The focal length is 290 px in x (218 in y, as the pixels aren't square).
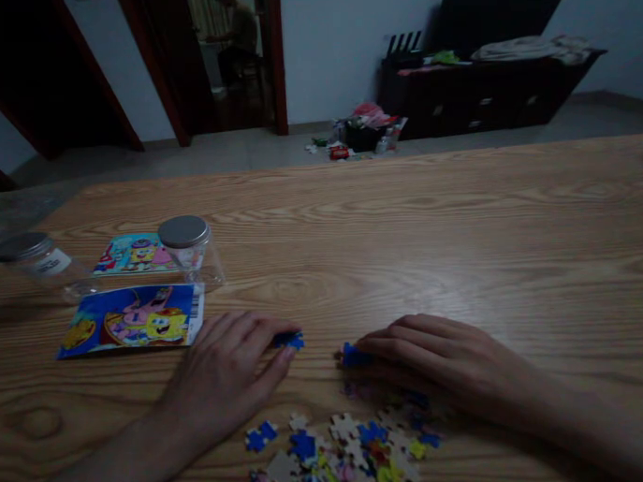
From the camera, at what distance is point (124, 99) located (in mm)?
1763

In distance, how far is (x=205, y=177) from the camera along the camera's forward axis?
2.002ft

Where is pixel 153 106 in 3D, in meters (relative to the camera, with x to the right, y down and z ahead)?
(-1.229, -1.321, 1.864)

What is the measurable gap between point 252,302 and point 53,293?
0.277 metres

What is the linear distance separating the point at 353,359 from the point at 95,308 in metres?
0.308

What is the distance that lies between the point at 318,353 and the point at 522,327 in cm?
21.1

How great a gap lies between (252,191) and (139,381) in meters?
0.417

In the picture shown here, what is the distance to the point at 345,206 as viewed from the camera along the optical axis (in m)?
0.508

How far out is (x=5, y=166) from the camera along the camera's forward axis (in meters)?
1.646

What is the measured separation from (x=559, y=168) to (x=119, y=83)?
2.464 metres

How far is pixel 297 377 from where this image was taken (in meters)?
0.292

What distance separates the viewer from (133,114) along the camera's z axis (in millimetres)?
1853

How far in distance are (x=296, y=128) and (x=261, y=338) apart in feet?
8.639

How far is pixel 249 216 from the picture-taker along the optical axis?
48.4 centimetres

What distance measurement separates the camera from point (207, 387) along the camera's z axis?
23.3 centimetres

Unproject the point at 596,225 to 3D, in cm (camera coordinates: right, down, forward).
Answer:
(36.6, -3.1, 48.8)

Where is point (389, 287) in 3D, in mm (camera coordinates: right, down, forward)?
(77, 74, 382)

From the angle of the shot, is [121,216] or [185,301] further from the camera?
[121,216]

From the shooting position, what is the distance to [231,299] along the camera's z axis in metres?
0.354
